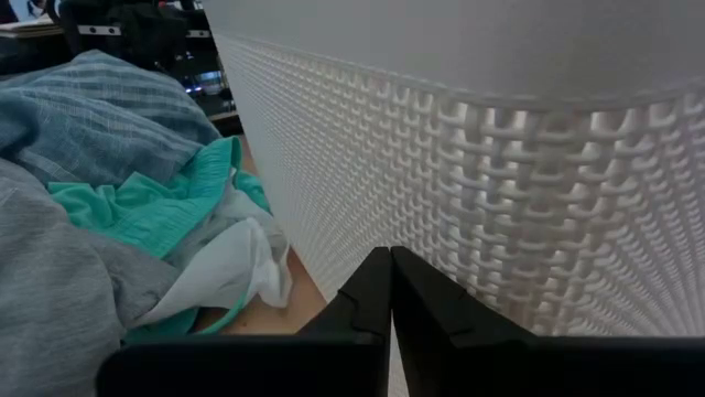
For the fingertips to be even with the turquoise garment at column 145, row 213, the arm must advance 171 millimetres.
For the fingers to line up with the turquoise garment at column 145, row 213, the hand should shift 182 millimetres to the left.
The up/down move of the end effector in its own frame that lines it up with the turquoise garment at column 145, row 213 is 56 millimetres down.
